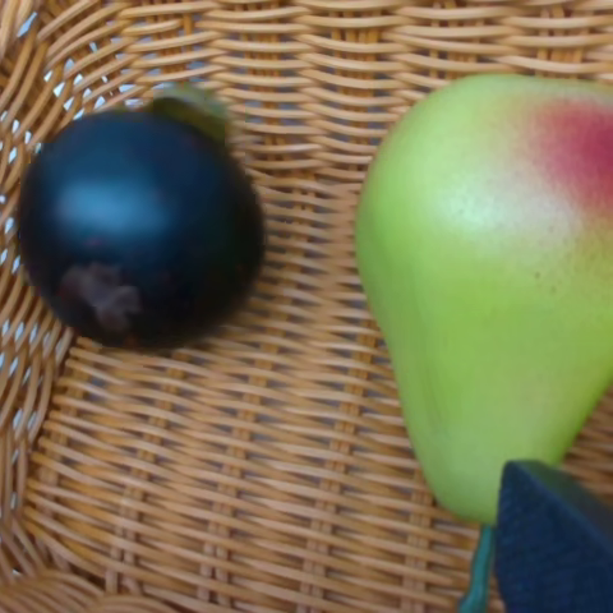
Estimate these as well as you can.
The green-red pear lies to the gripper's right.
The gripper, to aim squarely at the green-red pear, must move in the image up.
Along the tool axis, the green-red pear sits beyond the tool tip by 4.9 cm.
